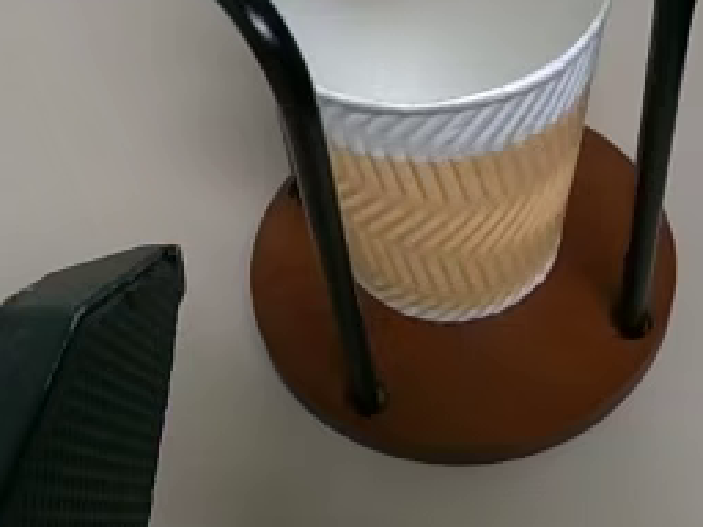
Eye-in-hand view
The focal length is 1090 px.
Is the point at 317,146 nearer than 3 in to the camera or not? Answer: No
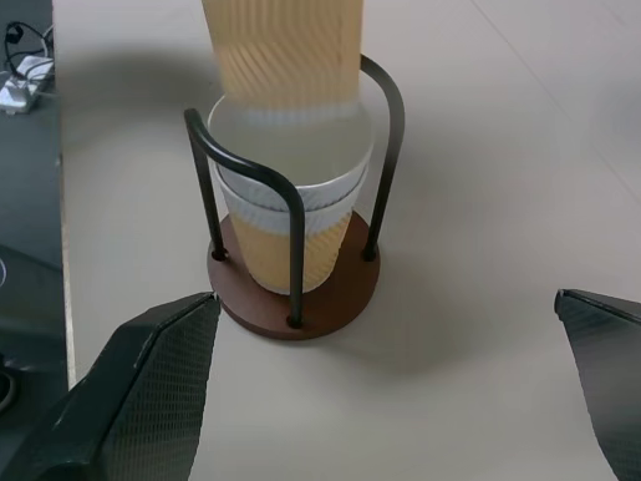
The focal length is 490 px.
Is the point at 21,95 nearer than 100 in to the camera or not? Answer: Yes
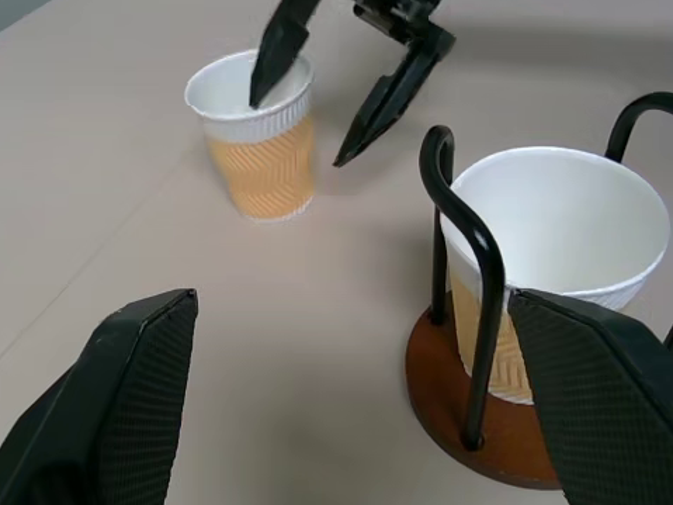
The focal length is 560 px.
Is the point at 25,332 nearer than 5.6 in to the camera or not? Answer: No
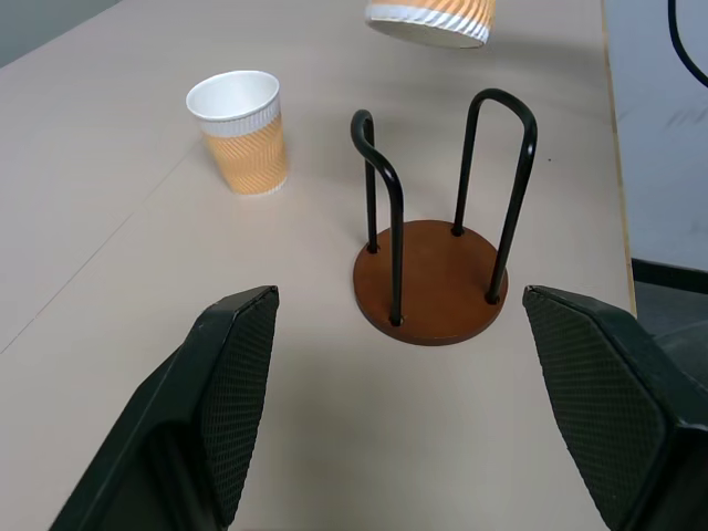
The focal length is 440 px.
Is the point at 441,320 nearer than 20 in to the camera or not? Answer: Yes
